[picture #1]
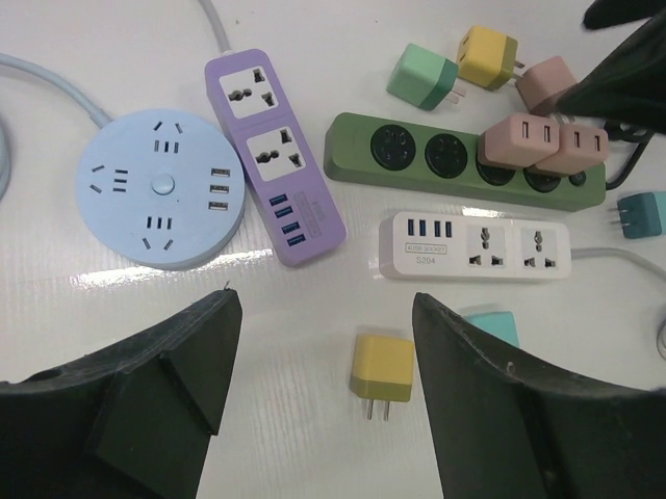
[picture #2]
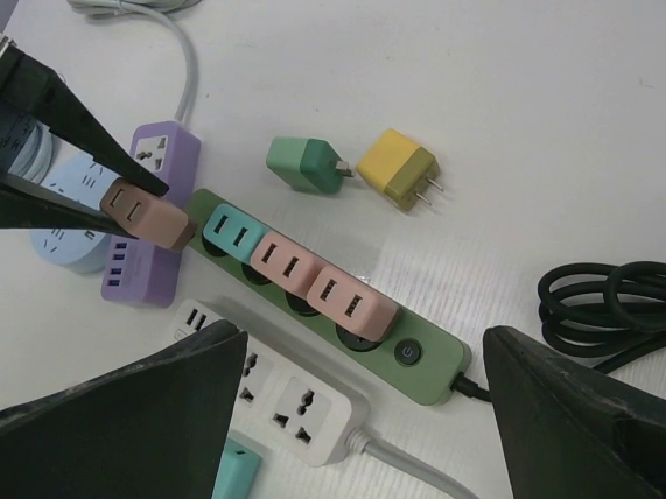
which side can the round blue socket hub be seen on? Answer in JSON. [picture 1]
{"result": "left"}
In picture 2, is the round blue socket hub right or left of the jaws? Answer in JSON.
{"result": "left"}
